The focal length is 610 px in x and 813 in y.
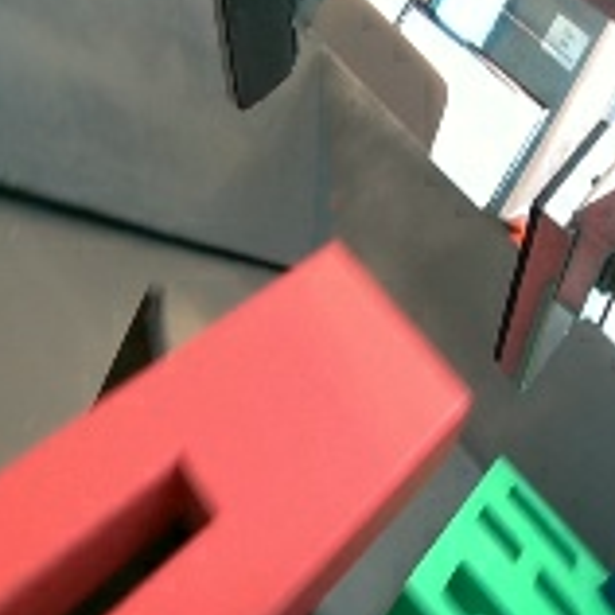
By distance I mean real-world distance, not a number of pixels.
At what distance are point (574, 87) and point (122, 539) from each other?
14.127 ft

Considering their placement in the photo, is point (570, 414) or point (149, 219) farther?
point (570, 414)

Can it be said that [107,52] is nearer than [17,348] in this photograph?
No

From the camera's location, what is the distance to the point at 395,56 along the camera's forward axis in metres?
1.609

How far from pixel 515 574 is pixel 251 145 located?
1.186 ft

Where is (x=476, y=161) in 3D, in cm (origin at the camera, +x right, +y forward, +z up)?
(67.8, 238.7, 43.8)

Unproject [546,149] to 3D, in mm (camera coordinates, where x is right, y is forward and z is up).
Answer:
(1597, 3941, 790)

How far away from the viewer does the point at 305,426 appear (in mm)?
167

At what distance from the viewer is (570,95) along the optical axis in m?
3.901

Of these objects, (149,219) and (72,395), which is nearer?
(72,395)

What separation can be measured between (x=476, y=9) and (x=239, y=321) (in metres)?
4.710

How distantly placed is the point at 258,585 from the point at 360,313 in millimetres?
74

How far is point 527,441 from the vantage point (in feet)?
1.783

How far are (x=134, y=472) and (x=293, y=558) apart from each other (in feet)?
0.141

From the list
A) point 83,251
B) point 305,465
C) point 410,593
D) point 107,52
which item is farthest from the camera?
point 107,52

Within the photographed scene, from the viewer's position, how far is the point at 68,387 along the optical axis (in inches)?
10.80

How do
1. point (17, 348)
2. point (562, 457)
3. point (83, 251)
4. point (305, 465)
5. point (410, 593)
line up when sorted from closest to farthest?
1. point (305, 465)
2. point (410, 593)
3. point (17, 348)
4. point (83, 251)
5. point (562, 457)

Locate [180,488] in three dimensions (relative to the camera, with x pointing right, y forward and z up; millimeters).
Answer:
(-33, 162, -36)

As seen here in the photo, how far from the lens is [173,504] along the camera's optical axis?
16.5cm

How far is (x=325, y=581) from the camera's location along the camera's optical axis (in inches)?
6.26

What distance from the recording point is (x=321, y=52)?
0.692 m

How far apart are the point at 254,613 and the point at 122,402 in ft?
0.182

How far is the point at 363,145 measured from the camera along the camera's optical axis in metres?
0.664
